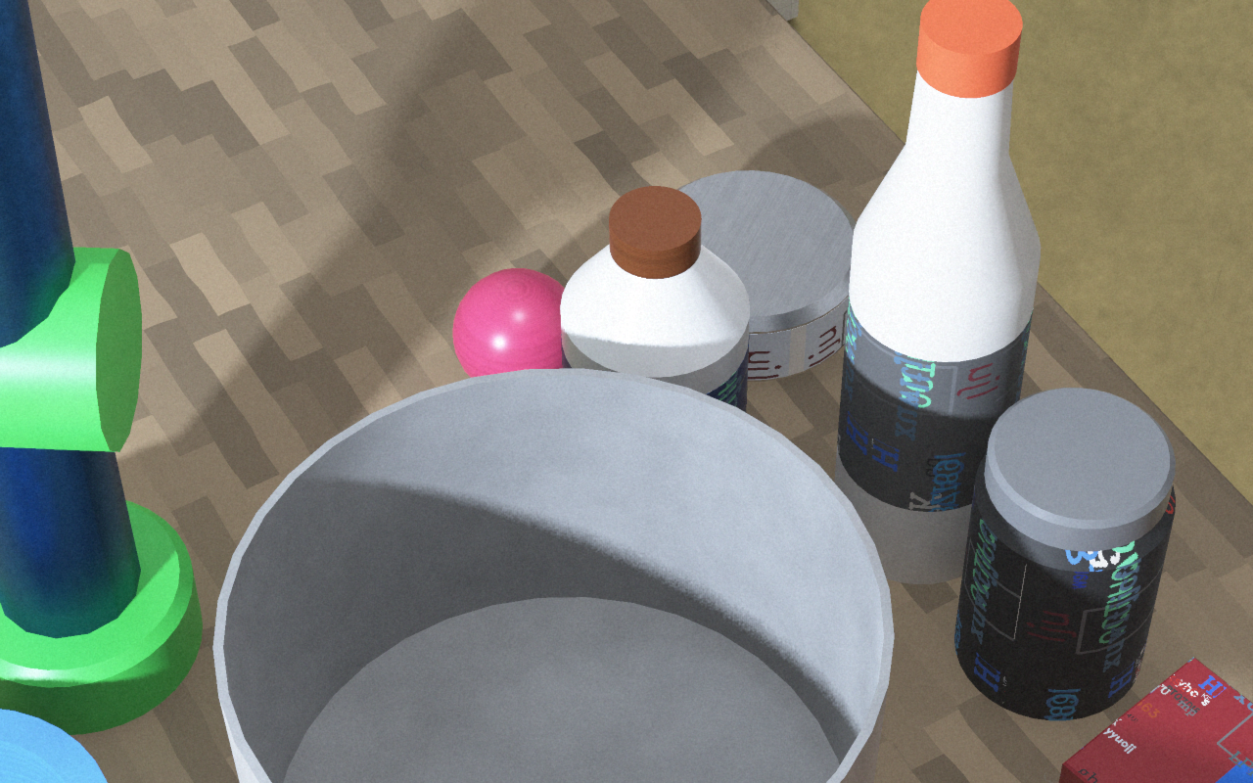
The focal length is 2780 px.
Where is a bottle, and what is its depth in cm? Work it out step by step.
Position in the image: (938, 299)
Edge pixels: (850, 283), (1034, 298)
Apparent size = sqrt((1034 - 850)**2 + (298 - 283)**2) = 185 px
Actual size ~ 5.9 cm
Depth = focal length * actual size / apparent size = 2780 * 5.9 / 185 = 88.7 cm
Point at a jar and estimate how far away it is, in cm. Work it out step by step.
Position in the image: (1064, 553)
Edge pixels: (968, 533), (1160, 574)
Apparent size = sqrt((1160 - 968)**2 + (574 - 533)**2) = 196 px
Actual size ~ 6.2 cm
Depth = focal length * actual size / apparent size = 2780 * 6.2 / 196 = 87.9 cm
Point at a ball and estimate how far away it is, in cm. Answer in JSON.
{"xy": [509, 323], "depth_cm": 99.8}
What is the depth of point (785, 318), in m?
1.012
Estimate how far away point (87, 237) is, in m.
1.090
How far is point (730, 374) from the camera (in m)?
0.928
